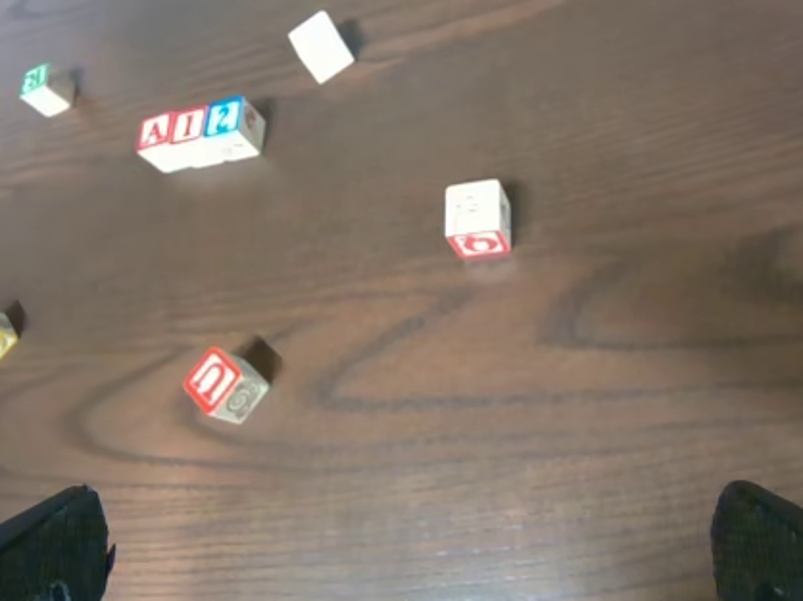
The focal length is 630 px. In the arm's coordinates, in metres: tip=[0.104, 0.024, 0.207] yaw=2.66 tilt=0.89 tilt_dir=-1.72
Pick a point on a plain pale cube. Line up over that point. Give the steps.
Plain pale cube: at (325, 56)
Where the gripper would land: (583, 552)
Error right in the picture ≈ -0.138 m
Error up in the picture ≈ 0.323 m
Picture right, in the arm's axes = (cos(yaw), sin(yaw)) = (cos(2.66), sin(2.66)) = (-0.886, 0.463)
Picture up, in the arm's axes = (-sin(yaw), cos(yaw)) = (-0.463, -0.886)
Move = error right × picture right + error up × picture up = -0.138 × (-0.886, 0.463) + 0.323 × (-0.463, -0.886) = (-0.027, -0.350) m
Goal = tip + move = (0.104, 0.024) + (-0.027, -0.350) = (0.077, -0.326) m
Distance to move = √((-0.027)² + (-0.350)²) = 0.351 m
Lined up before the move (within 0.02 m)? 0.351 ≥ 0.02, so no
